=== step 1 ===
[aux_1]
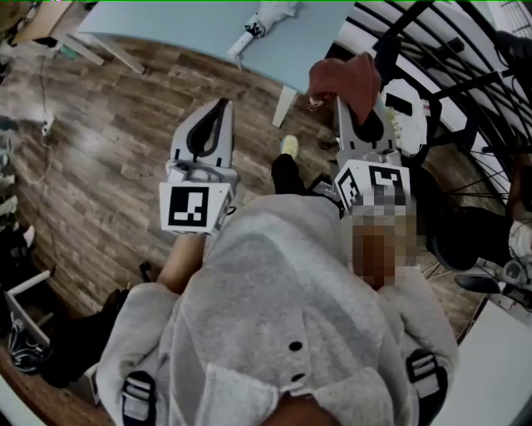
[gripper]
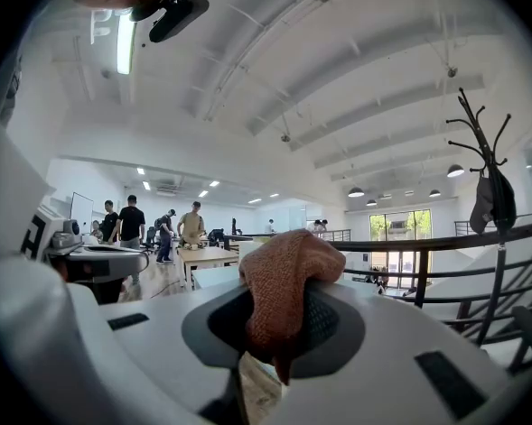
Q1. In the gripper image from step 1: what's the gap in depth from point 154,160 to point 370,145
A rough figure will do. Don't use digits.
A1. one hundred eight centimetres

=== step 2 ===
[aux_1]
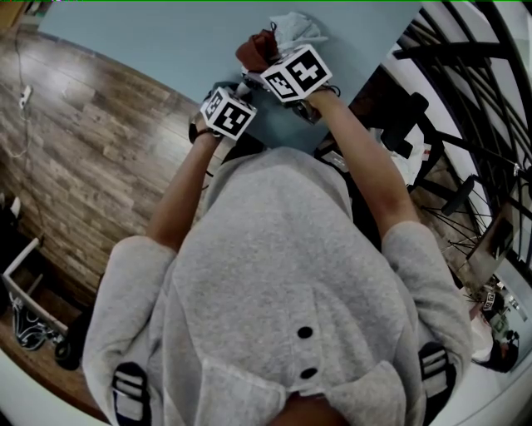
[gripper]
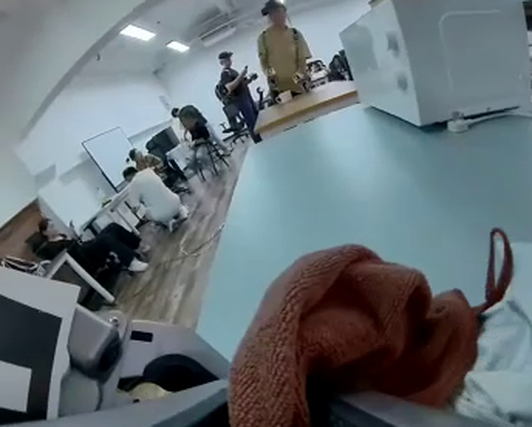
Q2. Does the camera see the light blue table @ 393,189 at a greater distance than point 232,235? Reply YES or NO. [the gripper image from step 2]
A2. NO

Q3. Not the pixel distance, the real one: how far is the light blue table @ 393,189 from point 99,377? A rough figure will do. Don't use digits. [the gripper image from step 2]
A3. thirty-seven centimetres

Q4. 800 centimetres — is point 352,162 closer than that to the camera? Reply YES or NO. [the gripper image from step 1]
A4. YES

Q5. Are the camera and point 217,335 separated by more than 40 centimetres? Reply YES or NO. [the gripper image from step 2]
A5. NO

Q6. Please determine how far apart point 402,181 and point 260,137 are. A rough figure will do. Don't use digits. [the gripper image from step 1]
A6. five hundred fifty centimetres

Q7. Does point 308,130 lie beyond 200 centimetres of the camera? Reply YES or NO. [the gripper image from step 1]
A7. YES

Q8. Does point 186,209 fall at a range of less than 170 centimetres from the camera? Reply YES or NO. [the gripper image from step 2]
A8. NO

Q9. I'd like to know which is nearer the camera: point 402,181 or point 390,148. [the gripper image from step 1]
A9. point 390,148

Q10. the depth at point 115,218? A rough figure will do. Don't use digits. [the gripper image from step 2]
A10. three hundred nine centimetres

